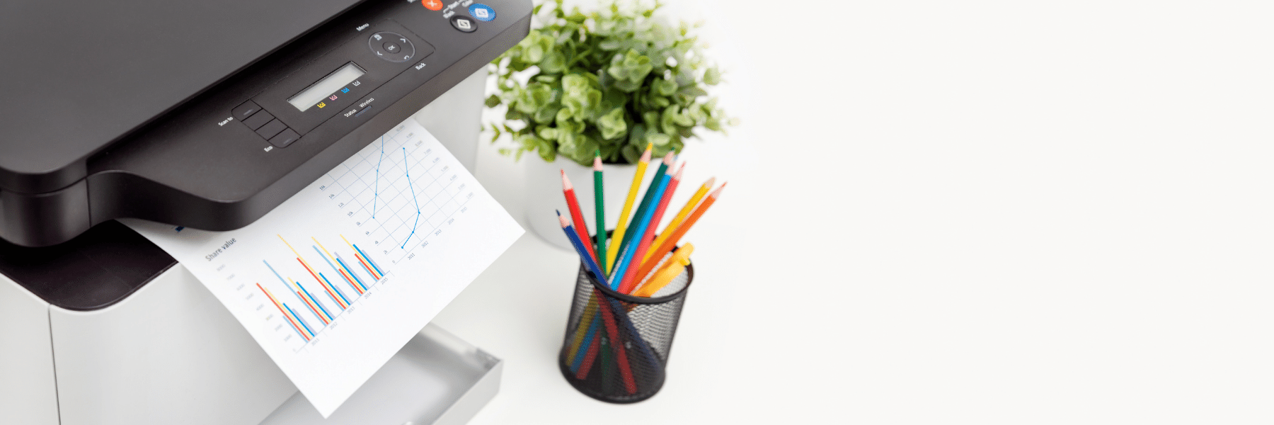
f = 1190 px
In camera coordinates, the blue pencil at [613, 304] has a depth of 86.0 centimetres.
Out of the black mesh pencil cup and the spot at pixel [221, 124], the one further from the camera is the black mesh pencil cup.
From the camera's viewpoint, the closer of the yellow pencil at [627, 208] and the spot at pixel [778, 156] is the yellow pencil at [627, 208].
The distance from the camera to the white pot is 101.8 centimetres.
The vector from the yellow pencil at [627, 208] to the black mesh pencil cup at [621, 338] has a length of 9.8 centimetres.
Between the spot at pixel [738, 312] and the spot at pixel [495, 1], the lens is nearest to the spot at pixel [495, 1].
